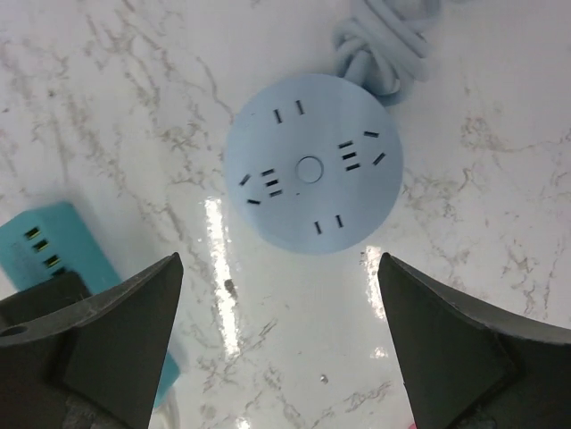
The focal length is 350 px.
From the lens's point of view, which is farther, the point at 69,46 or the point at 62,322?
the point at 69,46

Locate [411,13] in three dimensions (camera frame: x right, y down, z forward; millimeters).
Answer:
(74, -116, 199)

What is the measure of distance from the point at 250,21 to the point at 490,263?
21.3cm

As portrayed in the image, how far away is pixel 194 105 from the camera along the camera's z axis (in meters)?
0.225

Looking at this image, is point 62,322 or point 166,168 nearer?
point 62,322

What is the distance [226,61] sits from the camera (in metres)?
0.218

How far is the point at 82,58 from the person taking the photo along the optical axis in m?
0.229

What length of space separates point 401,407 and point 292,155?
196 mm

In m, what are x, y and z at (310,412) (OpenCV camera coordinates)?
(0.020, 0.147, 0.259)

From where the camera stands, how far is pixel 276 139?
7.57 inches

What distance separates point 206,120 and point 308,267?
0.118 metres

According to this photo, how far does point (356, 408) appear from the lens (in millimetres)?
254

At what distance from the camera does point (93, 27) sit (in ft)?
0.735

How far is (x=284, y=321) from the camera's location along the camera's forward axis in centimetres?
24.7

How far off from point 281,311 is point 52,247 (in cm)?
15.8

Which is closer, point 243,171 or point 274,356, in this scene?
point 243,171

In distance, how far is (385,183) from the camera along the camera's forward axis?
18.8cm
